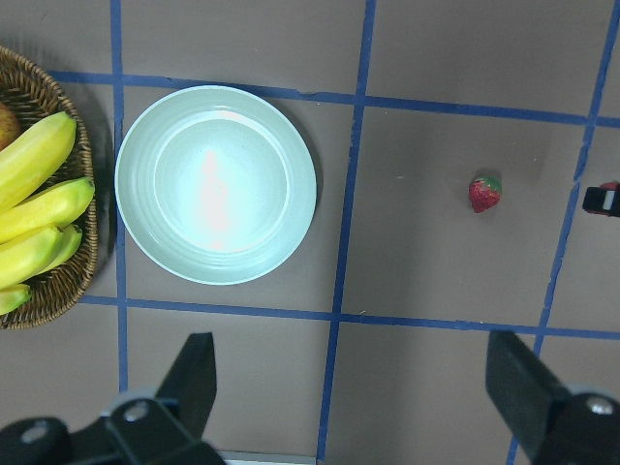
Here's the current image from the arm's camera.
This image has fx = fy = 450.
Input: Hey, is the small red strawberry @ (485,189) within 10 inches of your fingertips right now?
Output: No.
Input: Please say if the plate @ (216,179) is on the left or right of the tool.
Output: Left, I think.
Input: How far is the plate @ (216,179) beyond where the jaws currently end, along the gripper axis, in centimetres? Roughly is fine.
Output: Around 31 centimetres to go.
